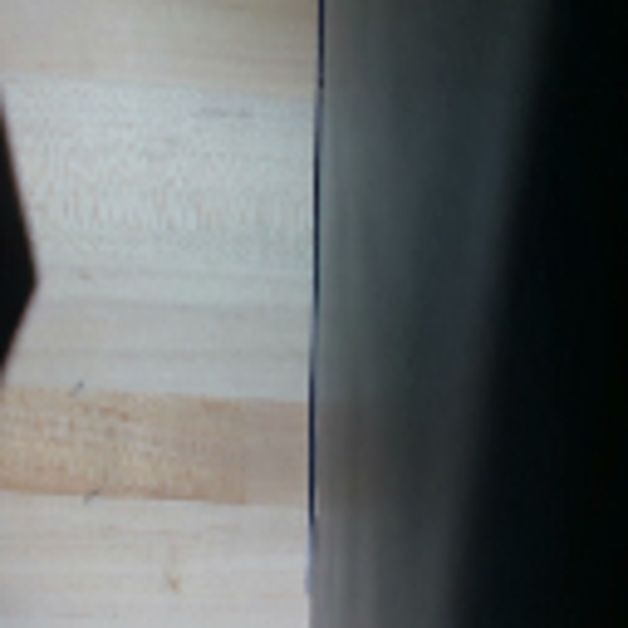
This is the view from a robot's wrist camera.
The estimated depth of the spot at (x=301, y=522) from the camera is 21.3 cm.
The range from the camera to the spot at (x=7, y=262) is 17.4 cm.
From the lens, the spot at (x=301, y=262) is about 17.2 cm away.
